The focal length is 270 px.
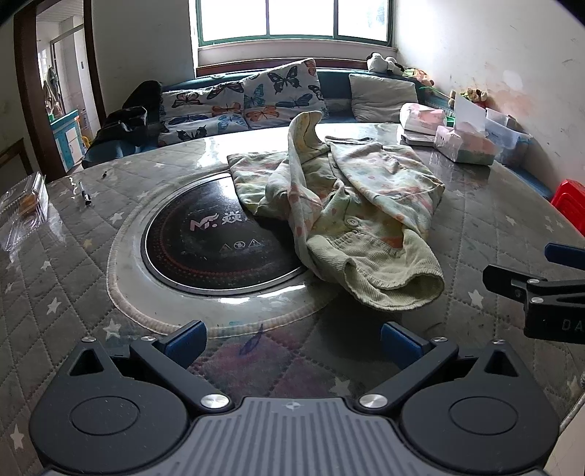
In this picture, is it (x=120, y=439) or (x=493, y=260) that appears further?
(x=493, y=260)

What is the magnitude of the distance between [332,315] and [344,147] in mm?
345

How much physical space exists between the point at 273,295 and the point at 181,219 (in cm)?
17.5

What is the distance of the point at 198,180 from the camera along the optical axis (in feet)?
1.301

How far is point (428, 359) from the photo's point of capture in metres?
0.077

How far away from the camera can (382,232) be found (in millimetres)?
269

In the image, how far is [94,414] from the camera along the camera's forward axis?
1.72 inches

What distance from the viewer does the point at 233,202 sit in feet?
1.129

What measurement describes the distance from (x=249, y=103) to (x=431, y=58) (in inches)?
71.18

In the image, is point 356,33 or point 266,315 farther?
point 356,33

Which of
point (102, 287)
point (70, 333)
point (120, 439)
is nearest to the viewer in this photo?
point (120, 439)

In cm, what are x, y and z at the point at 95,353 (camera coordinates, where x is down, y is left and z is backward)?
(3.2, 6.8, -7.0)

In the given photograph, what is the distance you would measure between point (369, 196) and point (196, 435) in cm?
28.4

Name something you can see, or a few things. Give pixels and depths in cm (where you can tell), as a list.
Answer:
- black cooktop disc (205, 238): 29.2 cm
- small pale-green printed garment (350, 197): 30.0 cm
- pen (84, 193): 37.5 cm
- red stool (570, 201)
- clear plastic box (26, 201)

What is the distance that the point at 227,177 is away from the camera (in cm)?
39.7

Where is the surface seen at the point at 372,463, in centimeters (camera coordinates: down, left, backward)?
(3.9, -1.5, -3.9)

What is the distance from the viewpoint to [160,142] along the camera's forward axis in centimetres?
147.4

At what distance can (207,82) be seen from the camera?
5.174ft
